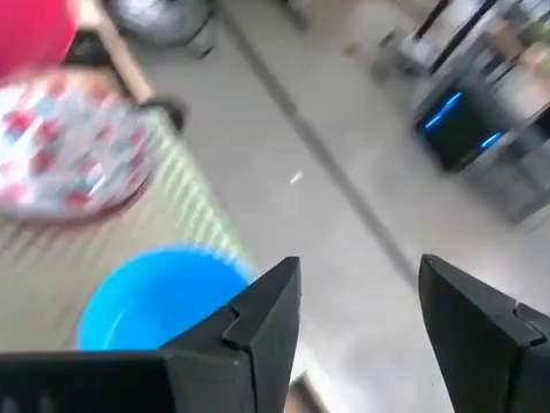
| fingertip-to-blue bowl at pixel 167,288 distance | 22 cm. |
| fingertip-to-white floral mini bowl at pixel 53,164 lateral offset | Left: 23 cm. |
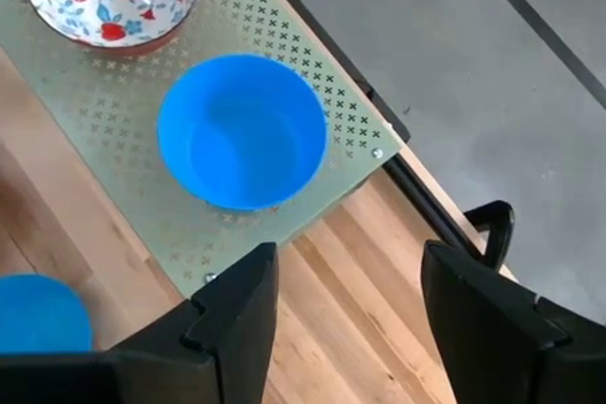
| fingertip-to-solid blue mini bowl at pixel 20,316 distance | 42 cm. |
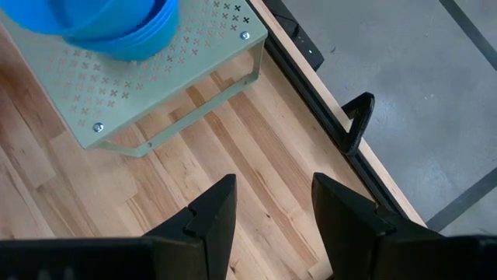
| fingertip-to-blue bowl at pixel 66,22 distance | 19 cm. |
